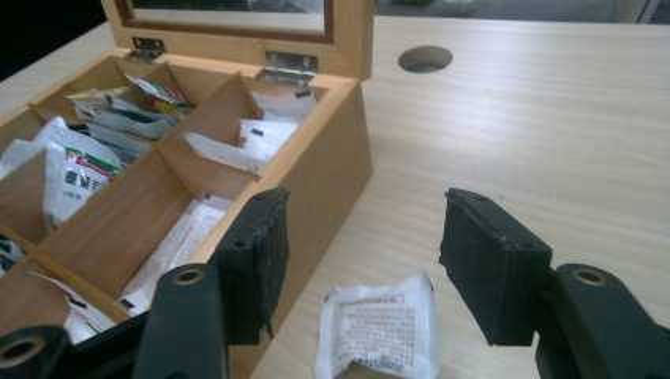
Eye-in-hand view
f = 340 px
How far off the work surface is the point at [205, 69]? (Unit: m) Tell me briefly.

It's 0.075 m up.

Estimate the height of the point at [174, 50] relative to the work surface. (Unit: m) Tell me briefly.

Its height is 0.076 m.

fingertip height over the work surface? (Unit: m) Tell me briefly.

I'd estimate 0.087 m.

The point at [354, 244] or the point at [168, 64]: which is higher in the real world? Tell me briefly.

It's the point at [168, 64].

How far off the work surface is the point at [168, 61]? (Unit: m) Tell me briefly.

Its height is 0.074 m.

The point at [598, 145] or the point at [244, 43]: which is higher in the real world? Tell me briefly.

It's the point at [244, 43].

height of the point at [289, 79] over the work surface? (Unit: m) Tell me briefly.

It's 0.073 m up.

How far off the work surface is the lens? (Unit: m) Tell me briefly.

It's 0.177 m up.

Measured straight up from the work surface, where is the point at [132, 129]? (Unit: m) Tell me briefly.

Its height is 0.078 m.

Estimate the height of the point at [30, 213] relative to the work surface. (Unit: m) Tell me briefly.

Its height is 0.053 m.

